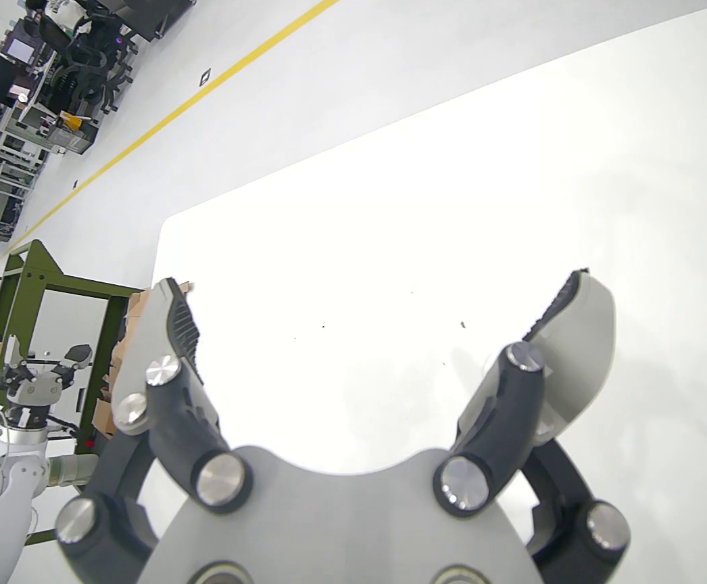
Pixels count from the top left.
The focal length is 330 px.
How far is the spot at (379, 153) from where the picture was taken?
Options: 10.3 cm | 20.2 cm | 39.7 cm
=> 39.7 cm
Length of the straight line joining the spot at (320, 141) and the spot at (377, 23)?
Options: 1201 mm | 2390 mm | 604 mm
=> 604 mm
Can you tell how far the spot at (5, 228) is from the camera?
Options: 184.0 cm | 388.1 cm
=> 388.1 cm
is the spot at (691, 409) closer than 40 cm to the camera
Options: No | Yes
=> Yes
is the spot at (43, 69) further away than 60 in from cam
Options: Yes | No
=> Yes
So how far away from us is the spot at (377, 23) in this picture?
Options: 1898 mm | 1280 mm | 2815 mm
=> 1280 mm
